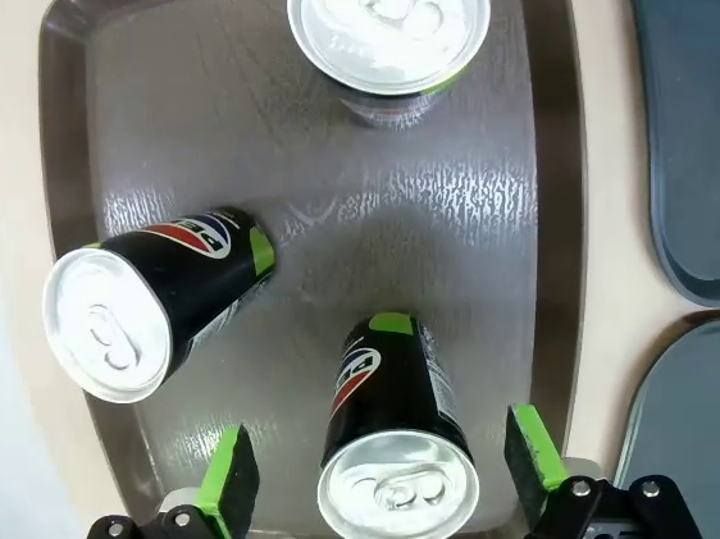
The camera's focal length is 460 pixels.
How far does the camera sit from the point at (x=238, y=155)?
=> Roughly 23.1 centimetres
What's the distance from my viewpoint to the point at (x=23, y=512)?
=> Roughly 33.7 centimetres
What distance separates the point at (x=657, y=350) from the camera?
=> Roughly 24.0 centimetres
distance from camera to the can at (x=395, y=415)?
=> Roughly 13.6 centimetres
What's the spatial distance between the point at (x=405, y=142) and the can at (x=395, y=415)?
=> Roughly 13.9 centimetres
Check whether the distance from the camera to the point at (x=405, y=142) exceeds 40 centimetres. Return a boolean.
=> False
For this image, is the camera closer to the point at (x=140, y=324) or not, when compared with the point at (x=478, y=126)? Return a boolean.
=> True
